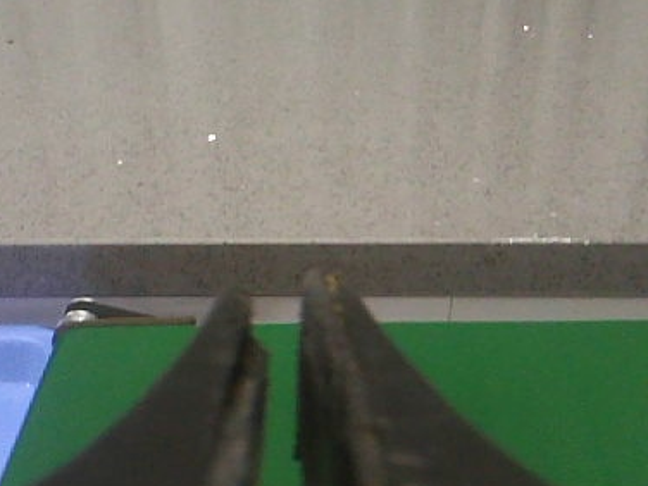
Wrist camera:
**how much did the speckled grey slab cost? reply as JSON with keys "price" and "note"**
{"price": null, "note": "can't tell the price from a photo"}

**Along the optical axis, what's the offset from the spot near (567, 417) to point (261, 150)? [centimeters]**
Roughly 20.3 cm.

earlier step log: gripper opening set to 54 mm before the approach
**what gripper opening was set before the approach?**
It was set to 54 mm.

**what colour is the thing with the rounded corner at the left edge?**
It's light blue.

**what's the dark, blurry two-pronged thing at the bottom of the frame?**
the gripper's fingers

